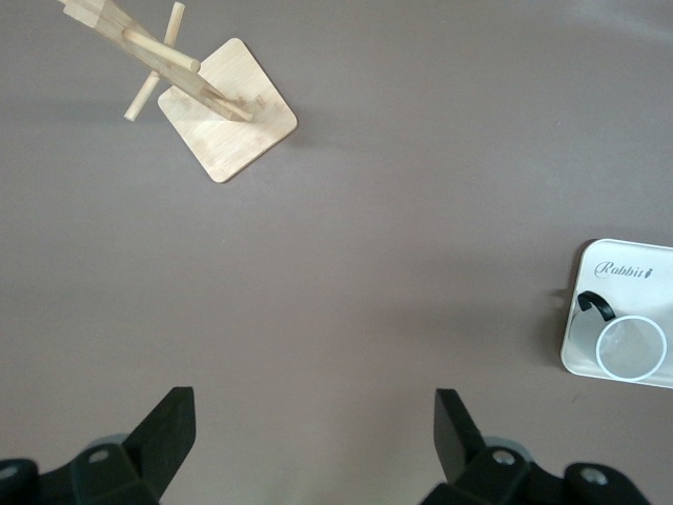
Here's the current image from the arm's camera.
Input: Quick check: how far is the cup at (632, 347) from the rack at (226, 121) (millimeters)? Answer in a sentence.
Output: I'd say 710 mm.
Input: How far into the scene is the cup at (632, 347), counting from the camera (millimeters)? Tell me briefly.
Output: Around 618 mm.
Input: Distance, pixel (306, 370) to pixel (342, 95) (millimeters)? Tell me briefly.
Output: Close to 441 mm.
Input: What is the depth value of the rack at (226, 121) (millimeters)? Tell me briefly.
Output: About 619 mm from the camera.
Input: What's the camera depth reading for pixel (497, 308) (millimeters)? Tell me briefly.
Output: Roughly 648 mm from the viewpoint.
